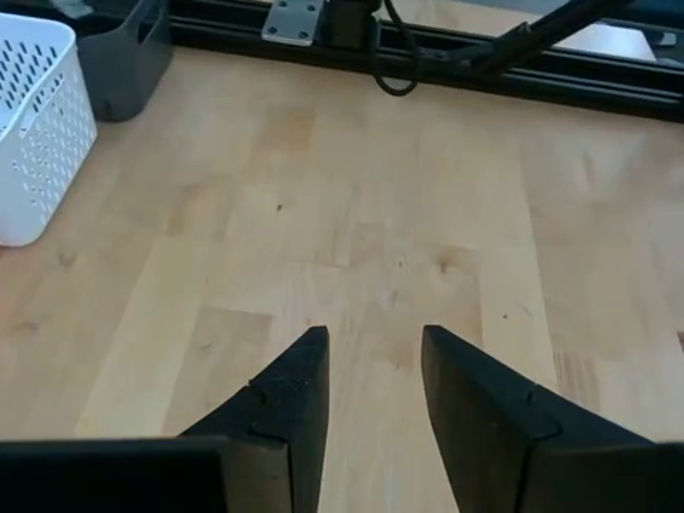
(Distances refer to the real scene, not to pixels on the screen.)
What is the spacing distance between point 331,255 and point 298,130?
0.14 metres

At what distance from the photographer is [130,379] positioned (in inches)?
10.49

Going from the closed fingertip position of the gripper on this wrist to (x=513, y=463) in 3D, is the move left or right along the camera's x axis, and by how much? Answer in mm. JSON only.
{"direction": "right", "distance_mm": 17}

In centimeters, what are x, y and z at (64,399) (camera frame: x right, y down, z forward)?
(-15.8, 8.1, 25.5)

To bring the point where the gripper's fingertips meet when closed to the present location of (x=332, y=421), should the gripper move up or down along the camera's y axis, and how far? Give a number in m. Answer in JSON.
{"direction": "down", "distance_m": 0.075}

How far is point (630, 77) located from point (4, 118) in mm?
592

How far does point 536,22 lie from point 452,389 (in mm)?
437

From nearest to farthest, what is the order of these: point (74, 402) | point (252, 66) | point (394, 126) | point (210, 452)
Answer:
point (210, 452) → point (74, 402) → point (394, 126) → point (252, 66)

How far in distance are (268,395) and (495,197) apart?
1.151 feet

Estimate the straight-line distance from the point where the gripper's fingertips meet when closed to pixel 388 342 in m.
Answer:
0.19

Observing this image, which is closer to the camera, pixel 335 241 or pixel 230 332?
pixel 230 332

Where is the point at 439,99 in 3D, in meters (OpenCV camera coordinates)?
(0.095, -0.154, 0.456)

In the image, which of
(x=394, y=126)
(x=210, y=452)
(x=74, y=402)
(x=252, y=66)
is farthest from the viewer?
(x=252, y=66)

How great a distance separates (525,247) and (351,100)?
0.21 meters

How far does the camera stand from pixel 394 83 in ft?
1.51

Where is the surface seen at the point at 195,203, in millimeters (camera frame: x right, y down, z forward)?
(-111, -41, 348)

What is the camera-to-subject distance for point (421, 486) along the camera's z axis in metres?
0.25

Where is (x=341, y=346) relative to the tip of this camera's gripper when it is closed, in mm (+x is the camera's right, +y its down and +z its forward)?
(-8, 37, 184)

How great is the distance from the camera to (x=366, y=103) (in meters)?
0.44

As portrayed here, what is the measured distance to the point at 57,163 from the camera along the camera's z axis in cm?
31.7

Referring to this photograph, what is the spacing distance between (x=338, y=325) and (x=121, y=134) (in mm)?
248

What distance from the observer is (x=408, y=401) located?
10.94 inches

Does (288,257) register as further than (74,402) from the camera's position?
Yes

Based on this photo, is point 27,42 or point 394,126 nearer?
point 27,42

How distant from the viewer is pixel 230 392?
0.27 m

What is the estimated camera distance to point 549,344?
12.24 inches

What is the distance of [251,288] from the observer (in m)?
0.31
